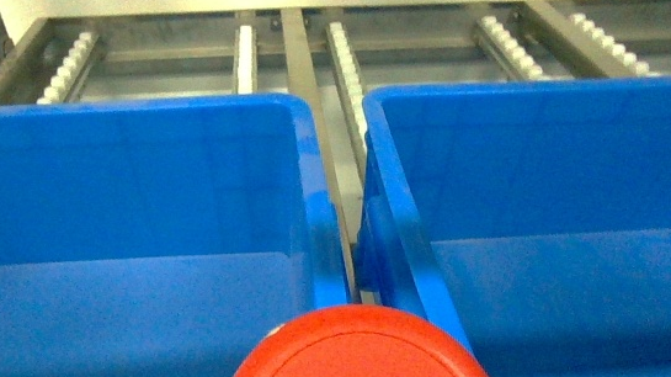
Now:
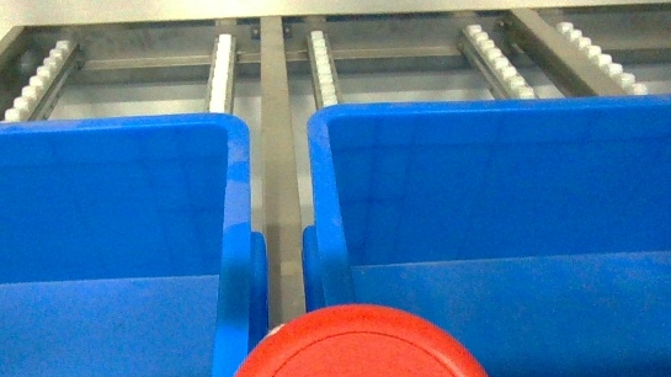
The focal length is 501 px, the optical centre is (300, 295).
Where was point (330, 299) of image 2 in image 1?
[411, 259]
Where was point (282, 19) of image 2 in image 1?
[302, 10]
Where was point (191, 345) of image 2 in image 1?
[246, 317]
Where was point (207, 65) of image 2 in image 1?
[228, 56]
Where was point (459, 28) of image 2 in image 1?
[474, 20]
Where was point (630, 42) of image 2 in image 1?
[642, 33]
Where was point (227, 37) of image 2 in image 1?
[247, 28]
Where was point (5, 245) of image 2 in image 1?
[66, 224]
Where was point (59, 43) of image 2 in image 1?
[83, 35]
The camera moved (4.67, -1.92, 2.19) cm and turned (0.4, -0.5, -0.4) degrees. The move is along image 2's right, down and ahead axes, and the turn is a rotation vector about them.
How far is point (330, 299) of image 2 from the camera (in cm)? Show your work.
Same point in image 1: (411, 259)
Lens distortion: small
Without the rotation = (411, 259) rotated by (-0.4, 0.5, 0.4) degrees = (416, 263)
Parallax in x = 416 − 330 = 86 px
Pixels from centre = 416 − 300 = 116 px
Depth = (focal length × move right − pixels from centre × move ahead) ÷ parallax = (501 × 4.67 − 116 × 2.19) ÷ 86 = (2339.67 − 254.04) ÷ 86 = 2085.63 ÷ 86 = 24.3 cm
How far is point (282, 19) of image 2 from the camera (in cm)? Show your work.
Same point in image 1: (302, 10)
Lens distortion: small
Without the rotation = (302, 10) rotated by (-0.4, 0.5, 0.4) degrees = (308, 15)
Parallax in x = 308 − 282 = 26 px
Pixels from centre = 308 − 300 = 8 px
Depth = (focal length × move right − pixels from centre × move ahead) ÷ parallax = (501 × 4.67 − 8 × 2.19) ÷ 26 = (2339.67 − 17.52) ÷ 26 = 2322.15 ÷ 26 = 89.3 cm
